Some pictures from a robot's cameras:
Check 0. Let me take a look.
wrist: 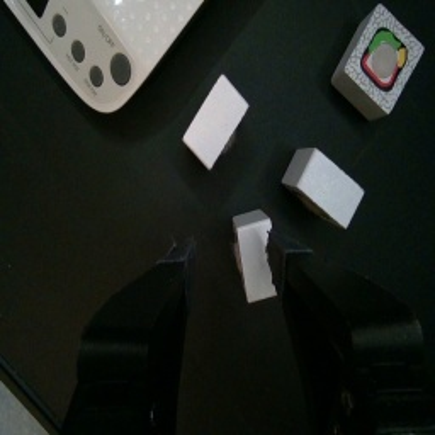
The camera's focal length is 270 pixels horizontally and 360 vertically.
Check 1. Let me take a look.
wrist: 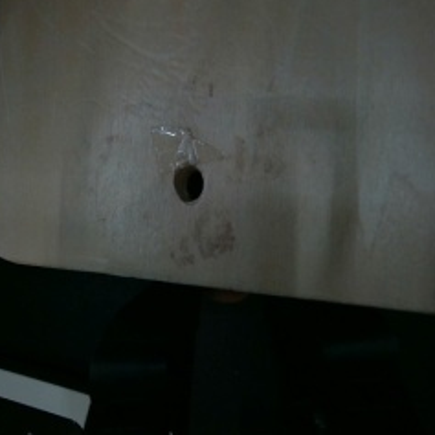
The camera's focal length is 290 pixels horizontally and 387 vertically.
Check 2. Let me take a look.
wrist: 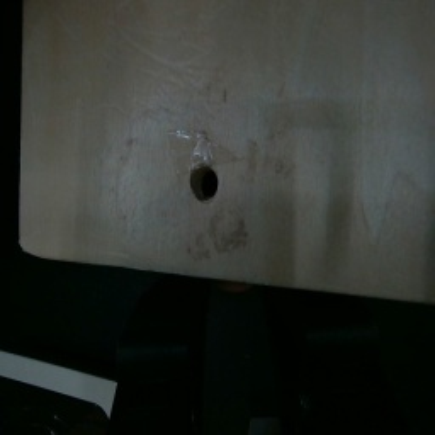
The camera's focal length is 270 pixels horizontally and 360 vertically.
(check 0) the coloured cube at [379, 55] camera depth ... 18 centimetres
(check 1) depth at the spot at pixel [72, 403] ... 16 centimetres
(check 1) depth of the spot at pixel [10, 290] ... 19 centimetres
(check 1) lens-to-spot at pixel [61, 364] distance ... 18 centimetres
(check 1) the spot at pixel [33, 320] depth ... 19 centimetres
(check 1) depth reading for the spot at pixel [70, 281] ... 18 centimetres
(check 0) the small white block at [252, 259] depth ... 18 centimetres
